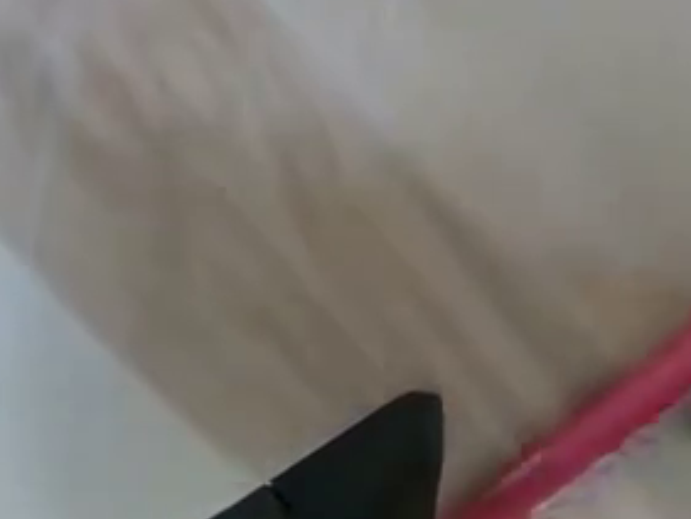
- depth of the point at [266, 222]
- 10.6 cm
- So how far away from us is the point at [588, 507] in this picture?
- 10.9 cm
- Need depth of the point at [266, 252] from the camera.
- 10.7 cm
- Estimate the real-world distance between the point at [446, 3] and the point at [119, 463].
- 7.7 cm
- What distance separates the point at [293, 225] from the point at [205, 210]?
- 1.1 cm
